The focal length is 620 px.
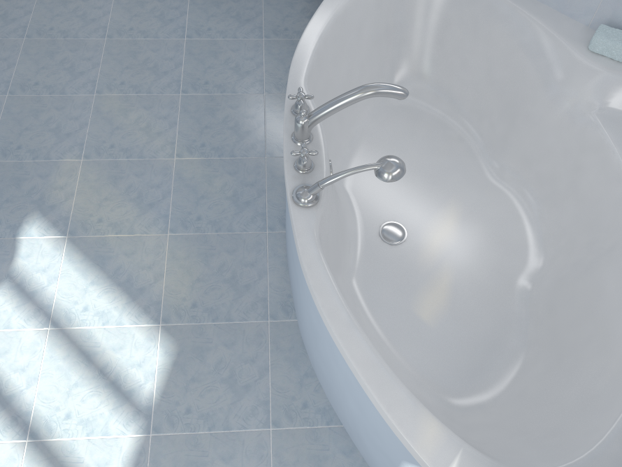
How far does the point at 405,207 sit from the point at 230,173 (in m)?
0.64

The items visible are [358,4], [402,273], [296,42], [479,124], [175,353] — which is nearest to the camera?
[175,353]

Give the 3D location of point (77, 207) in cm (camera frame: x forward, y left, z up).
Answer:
(215, 81, 9)

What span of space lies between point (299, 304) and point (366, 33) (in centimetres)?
108

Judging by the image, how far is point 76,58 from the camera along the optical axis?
255 centimetres

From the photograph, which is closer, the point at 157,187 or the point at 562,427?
the point at 562,427

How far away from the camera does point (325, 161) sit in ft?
5.67

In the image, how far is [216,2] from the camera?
2.79 m

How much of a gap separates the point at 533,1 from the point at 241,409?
5.54ft

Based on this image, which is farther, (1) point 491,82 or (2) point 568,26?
(1) point 491,82

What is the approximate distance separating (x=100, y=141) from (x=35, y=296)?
651 mm

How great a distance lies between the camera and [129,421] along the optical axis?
69.1 inches

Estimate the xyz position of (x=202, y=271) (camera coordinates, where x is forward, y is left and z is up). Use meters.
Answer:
(2.03, 0.35, -0.12)

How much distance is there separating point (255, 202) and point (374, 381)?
3.21ft

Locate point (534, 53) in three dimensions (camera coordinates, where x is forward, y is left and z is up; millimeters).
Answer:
(2121, -774, 622)

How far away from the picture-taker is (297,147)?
1.75m

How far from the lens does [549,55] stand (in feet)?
6.84

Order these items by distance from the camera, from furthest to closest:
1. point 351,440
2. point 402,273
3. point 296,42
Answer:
point 296,42 > point 402,273 > point 351,440

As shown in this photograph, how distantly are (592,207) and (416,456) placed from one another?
1.08m

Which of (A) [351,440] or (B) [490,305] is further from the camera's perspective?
(B) [490,305]

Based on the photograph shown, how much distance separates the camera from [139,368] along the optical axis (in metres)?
1.84

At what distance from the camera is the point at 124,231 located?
2.10 m

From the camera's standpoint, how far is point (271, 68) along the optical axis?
2.57 m
